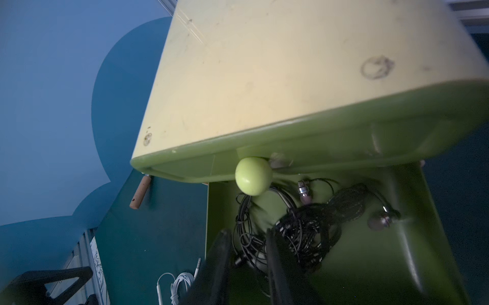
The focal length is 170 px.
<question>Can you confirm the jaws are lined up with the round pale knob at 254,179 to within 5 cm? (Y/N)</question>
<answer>Y.</answer>
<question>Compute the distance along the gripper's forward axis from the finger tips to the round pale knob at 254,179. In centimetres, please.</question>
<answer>1.8 cm or so.</answer>
